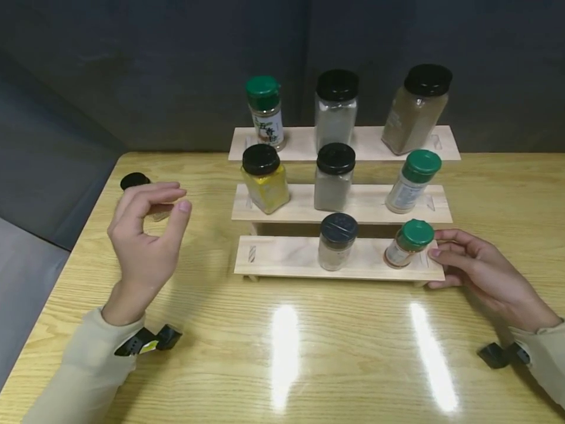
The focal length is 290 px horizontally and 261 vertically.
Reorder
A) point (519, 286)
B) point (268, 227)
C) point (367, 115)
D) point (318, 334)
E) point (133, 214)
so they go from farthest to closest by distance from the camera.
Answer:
point (268, 227) → point (367, 115) → point (318, 334) → point (519, 286) → point (133, 214)

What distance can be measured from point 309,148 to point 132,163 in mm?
450

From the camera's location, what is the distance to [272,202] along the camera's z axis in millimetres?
366

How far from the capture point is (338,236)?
0.31m

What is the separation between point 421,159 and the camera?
1.000 feet

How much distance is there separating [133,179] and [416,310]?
0.49 metres

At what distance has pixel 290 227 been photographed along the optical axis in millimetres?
518

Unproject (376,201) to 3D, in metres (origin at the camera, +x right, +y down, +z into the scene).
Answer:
(0.129, -0.017, 0.393)

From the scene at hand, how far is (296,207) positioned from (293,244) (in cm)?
7.0

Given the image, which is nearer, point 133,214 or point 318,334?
point 133,214

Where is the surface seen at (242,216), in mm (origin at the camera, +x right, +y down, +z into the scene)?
(-54, 6, 397)

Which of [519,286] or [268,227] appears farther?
[268,227]

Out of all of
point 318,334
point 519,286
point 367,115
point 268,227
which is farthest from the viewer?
point 268,227

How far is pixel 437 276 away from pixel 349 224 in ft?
0.58

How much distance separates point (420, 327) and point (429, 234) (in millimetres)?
174

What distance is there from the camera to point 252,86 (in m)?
0.30

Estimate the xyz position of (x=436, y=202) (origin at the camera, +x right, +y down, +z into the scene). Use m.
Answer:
(0.206, -0.014, 0.381)

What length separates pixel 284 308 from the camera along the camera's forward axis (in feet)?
1.43

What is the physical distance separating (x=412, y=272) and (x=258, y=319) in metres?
0.23

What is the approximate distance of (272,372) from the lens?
39.3cm

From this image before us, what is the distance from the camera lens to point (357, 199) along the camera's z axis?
0.40 metres

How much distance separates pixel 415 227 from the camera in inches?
12.70

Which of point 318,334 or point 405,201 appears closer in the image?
point 405,201
